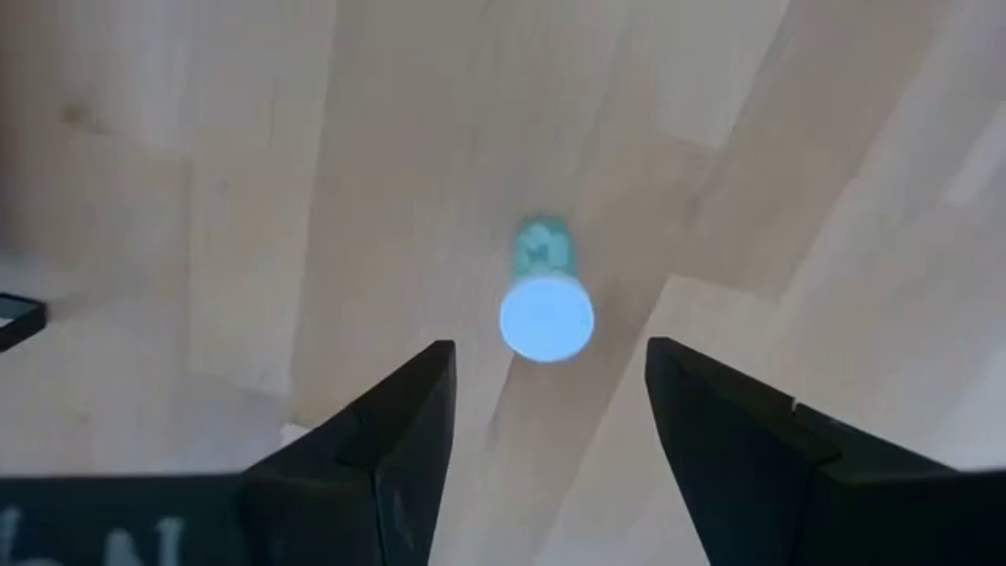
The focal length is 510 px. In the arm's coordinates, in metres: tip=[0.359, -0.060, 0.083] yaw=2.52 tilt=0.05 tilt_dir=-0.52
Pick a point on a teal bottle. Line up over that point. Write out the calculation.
Teal bottle: pixel (547, 315)
Where the gripper would land: (544, 307)
Gap right in the image ≈ 0.001 m
Gap up in the image ≈ -0.003 m
Image right, in the arm's axes = (cos(yaw), sin(yaw)) = (cos(2.52), sin(2.52)) = (-0.813, 0.582)
Image up, in the arm's axes = (-sin(yaw), cos(yaw)) = (-0.582, -0.813)
Move = gap right × image right + gap up × image up = 0.001 × (-0.813, 0.582) + (-0.003) × (-0.582, -0.813) = (0.001, 0.003) m
New position = tip + move = (0.359, -0.060) + (0.001, 0.003) = (0.360, -0.057) m
Distance to move = √(0.001² + 0.003²) = 0.003 m
Lined up already (within 0.02 m)? 0.003 < 0.02, so yes
